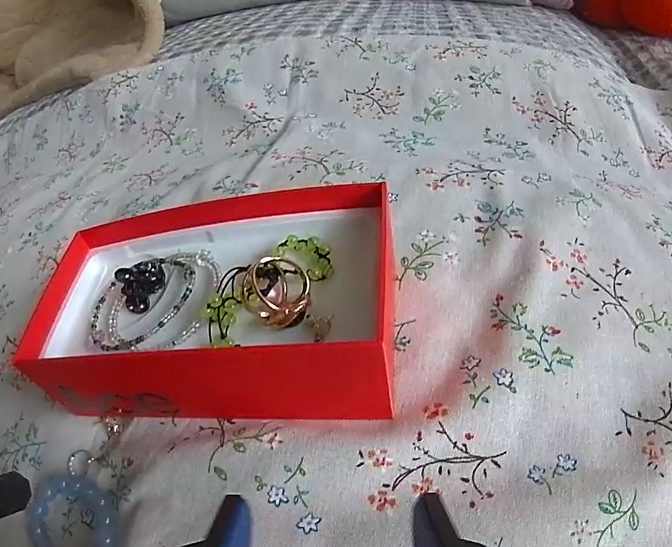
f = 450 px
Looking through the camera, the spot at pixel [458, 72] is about 0.379 metres away.
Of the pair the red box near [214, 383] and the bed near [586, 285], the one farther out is the bed.
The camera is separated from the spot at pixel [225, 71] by 0.437 metres.
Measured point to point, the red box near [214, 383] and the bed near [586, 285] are 0.196 metres apart.
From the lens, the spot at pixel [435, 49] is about 0.395 metres away.
